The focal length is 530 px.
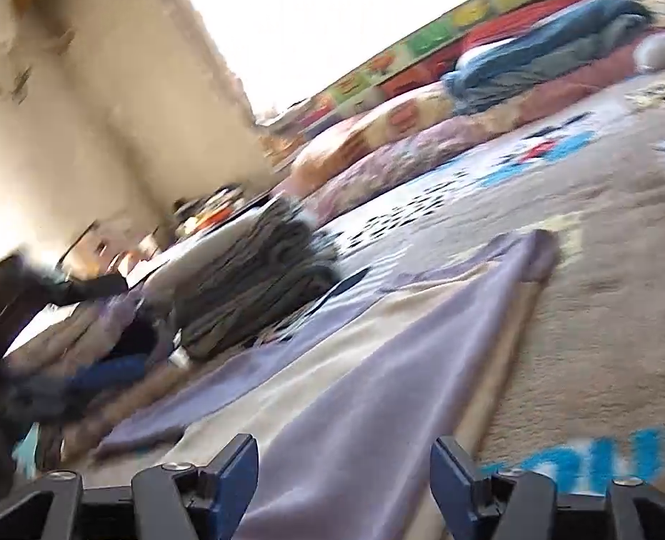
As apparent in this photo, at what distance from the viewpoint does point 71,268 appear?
1.98m

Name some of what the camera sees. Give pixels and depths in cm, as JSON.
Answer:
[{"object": "folded sleeve", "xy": [386, 383], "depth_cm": 27.6}]

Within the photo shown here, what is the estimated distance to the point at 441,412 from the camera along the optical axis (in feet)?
0.74

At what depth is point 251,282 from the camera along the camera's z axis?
0.72 meters

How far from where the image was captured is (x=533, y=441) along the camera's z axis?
0.20m

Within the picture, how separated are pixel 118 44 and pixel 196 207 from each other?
36.17 inches

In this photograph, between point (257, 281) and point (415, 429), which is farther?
point (257, 281)

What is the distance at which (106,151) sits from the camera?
2.47m

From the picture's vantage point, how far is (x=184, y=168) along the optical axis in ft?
7.96

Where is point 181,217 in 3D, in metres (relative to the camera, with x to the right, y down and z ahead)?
(-0.711, -0.256, 2.452)

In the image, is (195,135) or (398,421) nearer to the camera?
(398,421)

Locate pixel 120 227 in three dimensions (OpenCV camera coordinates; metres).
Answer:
(-0.982, -0.211, 2.340)

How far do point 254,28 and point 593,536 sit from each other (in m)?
2.20

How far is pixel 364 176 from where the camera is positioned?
59.28 inches

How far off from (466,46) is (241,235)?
1.21 meters

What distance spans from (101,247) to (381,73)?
1325 mm

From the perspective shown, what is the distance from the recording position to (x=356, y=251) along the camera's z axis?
2.800 feet
